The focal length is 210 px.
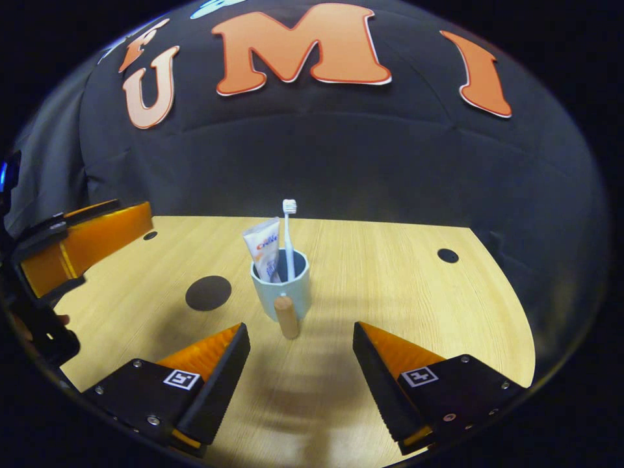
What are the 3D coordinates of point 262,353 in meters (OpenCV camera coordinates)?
(-0.061, 0.177, 0.224)

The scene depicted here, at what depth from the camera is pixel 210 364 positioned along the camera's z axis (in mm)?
83

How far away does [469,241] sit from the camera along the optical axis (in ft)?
1.31

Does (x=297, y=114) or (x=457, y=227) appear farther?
(x=457, y=227)

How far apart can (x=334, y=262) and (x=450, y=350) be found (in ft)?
0.88

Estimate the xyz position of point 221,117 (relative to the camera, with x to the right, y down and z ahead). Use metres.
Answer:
(-0.190, -0.290, 0.359)

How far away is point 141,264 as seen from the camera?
38.3 centimetres

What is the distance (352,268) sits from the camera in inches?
14.22

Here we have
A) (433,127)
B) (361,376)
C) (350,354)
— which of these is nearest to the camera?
(361,376)

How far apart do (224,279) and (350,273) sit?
0.740 feet

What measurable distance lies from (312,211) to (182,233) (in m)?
0.36

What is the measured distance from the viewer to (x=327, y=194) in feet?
1.53

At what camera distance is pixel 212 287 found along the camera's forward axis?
12.94 inches

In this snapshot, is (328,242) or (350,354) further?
(328,242)

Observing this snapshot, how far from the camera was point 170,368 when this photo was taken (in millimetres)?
63

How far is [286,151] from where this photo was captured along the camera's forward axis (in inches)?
16.04

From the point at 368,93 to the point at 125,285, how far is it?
0.68 m

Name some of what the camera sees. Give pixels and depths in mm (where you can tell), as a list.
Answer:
- white toothbrush (288, 234)
- pale green cup (282, 292)
- wooden desktop (399, 292): 306 mm
- wooden handle (287, 316): 197 mm
- white toothpaste tube (263, 250): 207 mm
- dark round coaster (208, 292): 319 mm
